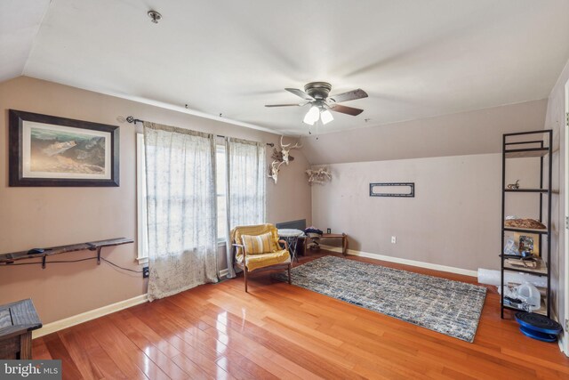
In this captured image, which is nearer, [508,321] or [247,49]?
[247,49]

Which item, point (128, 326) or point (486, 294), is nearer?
point (128, 326)

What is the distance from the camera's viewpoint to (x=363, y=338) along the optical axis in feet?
8.11

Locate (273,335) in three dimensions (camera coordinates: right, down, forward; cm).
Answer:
(-11, 141, 252)

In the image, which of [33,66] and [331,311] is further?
[331,311]

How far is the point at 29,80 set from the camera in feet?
8.12

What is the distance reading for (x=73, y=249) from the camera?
2523mm

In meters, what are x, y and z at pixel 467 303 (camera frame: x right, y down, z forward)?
(2.23, 1.38, 3.18)

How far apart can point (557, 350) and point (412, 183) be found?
295cm

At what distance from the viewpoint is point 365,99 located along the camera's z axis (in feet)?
10.3

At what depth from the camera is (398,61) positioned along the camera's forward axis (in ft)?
7.14

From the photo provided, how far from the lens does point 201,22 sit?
167 centimetres

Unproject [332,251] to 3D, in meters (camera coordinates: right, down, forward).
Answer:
(1.07, 1.35, 5.75)

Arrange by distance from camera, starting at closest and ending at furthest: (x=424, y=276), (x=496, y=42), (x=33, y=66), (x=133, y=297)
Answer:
1. (x=496, y=42)
2. (x=33, y=66)
3. (x=133, y=297)
4. (x=424, y=276)

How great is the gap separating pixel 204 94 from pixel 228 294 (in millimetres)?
2566

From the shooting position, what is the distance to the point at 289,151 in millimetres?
5383

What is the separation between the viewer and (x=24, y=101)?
8.02 ft

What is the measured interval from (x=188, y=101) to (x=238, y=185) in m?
1.56

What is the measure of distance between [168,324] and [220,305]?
0.62 metres

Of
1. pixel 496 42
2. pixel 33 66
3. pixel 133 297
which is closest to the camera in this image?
pixel 496 42

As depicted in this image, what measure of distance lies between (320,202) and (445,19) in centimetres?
463

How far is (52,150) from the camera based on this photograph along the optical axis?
259 cm

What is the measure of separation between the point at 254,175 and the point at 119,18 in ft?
10.3
